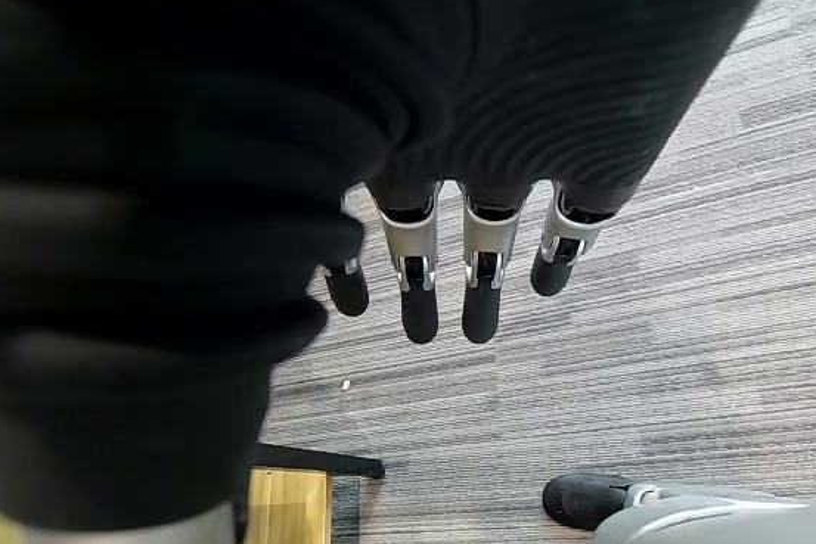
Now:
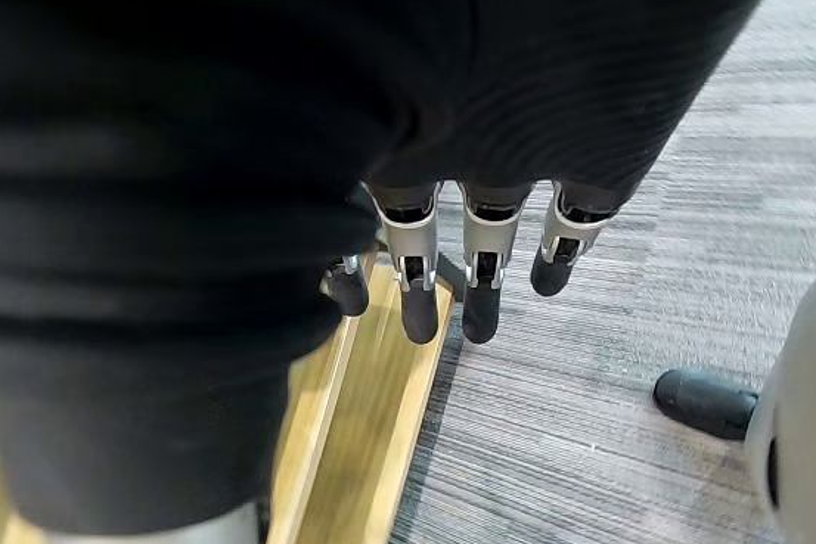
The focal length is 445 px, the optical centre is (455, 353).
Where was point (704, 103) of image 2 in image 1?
hidden
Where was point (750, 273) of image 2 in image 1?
[582, 377]
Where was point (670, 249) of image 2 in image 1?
[513, 373]
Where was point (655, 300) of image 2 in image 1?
[516, 419]
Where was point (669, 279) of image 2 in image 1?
[521, 399]
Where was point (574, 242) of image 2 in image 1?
on the gripper
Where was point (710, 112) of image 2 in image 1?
hidden
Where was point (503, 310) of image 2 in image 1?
[391, 466]
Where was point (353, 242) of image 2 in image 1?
on the gripper
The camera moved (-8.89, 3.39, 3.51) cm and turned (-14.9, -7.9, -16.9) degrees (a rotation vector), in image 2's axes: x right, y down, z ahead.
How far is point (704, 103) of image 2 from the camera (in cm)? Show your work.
Same point in image 1: hidden, so can't triangulate
Estimated depth ≈ 55.2 cm
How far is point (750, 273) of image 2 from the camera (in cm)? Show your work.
Same point in image 1: (582, 377)
Lens distortion: small
Corrected for the turn = (582, 377) rotated by (14.9, 7.9, 16.9) degrees = (656, 308)
Shift in x = 656 − 750 = -94 px
Pixels from centre = 656 − 455 = 201 px
Depth = (focal length × move right − pixels from centre × move ahead) / shift = (445 × (-8.89) − 201 × 3.51) / (-94) = (-3956.05 − 705.51) / (-94) = -4661.56 / (-94) = 49.6 cm
